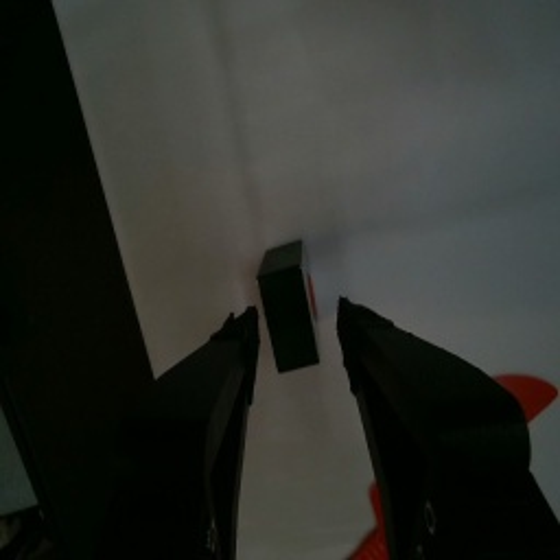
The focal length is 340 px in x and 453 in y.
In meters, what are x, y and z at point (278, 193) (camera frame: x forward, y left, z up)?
(0.165, 0.002, 0.031)

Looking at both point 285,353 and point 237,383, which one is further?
point 285,353

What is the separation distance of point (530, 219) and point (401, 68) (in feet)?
0.270

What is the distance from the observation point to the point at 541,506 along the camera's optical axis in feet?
0.218

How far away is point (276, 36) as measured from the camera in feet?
0.486

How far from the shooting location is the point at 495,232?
0.536 ft

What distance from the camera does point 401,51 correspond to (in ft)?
0.482

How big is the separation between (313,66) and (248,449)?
15.9 centimetres

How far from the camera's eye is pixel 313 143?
158 millimetres

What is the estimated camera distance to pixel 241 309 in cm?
18.1

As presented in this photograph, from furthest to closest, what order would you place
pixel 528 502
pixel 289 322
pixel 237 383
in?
pixel 289 322 > pixel 237 383 > pixel 528 502

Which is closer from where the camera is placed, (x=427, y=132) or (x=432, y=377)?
(x=432, y=377)

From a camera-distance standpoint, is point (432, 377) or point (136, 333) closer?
point (432, 377)

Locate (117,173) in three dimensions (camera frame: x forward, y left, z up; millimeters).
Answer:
(166, 81, 39)

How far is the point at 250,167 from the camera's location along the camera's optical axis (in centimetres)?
16.2

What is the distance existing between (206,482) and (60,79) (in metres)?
0.158

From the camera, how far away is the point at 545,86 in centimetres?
14.7

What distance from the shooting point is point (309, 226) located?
168 millimetres

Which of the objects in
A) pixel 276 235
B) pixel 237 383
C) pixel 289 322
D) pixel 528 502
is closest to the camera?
pixel 528 502

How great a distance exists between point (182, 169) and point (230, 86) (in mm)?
37

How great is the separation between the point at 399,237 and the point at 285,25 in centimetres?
8.9

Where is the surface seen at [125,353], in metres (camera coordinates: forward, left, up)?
(0.190, 0.087, -0.030)

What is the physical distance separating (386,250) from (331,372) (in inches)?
2.26
